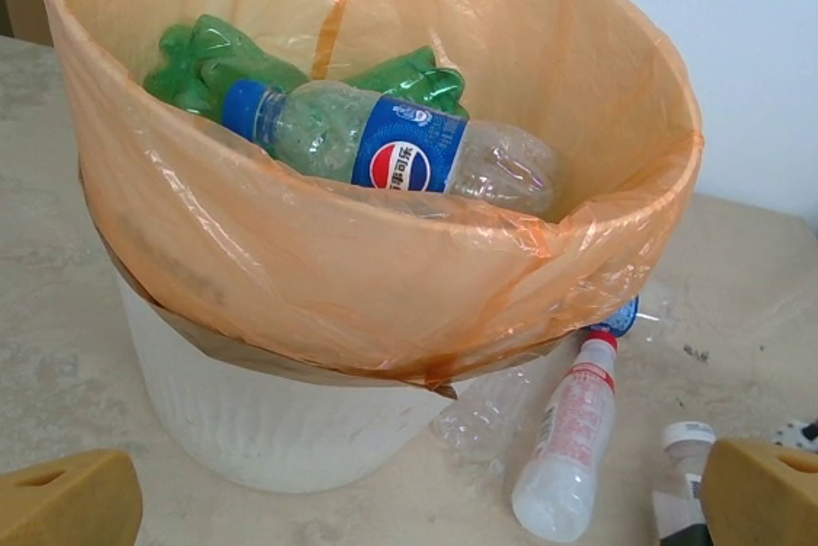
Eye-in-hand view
[INFO] width of the red-capped bottle at (569, 427): 5.4 centimetres.
[INFO] the red-capped bottle at (569, 427) camera distance: 41.7 centimetres.
